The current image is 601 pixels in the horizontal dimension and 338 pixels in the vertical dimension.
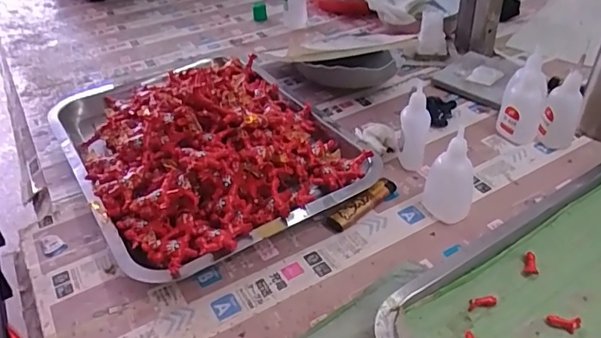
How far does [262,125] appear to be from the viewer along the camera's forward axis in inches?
18.74

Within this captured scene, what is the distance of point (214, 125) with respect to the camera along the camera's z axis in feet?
1.618

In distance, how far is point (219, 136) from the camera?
48.0 cm

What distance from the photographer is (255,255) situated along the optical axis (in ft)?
1.405

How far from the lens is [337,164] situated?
0.488 meters

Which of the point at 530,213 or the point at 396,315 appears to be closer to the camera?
the point at 396,315

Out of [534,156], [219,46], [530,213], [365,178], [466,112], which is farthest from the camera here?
[219,46]

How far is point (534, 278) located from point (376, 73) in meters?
0.278

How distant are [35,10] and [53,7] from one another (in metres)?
0.036

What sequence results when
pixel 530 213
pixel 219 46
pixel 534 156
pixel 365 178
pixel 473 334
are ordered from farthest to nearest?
pixel 219 46 > pixel 534 156 > pixel 365 178 > pixel 530 213 > pixel 473 334

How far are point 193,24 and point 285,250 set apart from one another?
22.67 inches

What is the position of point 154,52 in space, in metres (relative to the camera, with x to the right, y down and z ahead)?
(-0.233, -0.186, 0.786)

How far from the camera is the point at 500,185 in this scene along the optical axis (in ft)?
1.590

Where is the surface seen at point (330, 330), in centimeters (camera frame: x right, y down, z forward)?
(2.2, 12.0, 36.6)

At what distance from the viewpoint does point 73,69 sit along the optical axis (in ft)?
2.481

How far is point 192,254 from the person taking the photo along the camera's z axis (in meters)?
0.397

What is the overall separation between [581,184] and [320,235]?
0.808 feet

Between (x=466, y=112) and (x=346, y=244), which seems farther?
(x=466, y=112)

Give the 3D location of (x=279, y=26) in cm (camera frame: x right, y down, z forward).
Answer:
(-3.5, -24.4, 83.9)

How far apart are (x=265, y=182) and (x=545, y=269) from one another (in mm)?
246

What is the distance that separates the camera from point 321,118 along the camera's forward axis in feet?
1.776

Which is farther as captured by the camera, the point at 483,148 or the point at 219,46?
the point at 219,46

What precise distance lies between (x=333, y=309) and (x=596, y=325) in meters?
0.193
